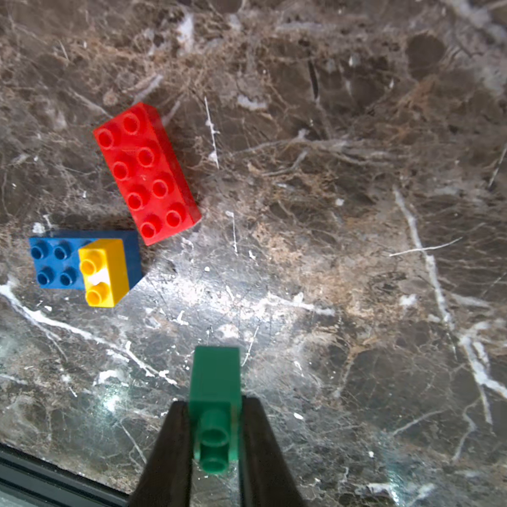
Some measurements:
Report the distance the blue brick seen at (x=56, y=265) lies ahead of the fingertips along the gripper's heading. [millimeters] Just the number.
94
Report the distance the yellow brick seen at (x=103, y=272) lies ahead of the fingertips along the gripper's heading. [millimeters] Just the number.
69
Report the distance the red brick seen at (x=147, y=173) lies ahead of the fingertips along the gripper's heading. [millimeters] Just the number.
92
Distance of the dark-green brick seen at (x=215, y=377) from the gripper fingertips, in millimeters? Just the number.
15
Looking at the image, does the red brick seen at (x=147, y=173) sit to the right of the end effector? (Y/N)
N.
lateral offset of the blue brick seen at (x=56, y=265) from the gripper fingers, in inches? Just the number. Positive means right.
-4.0
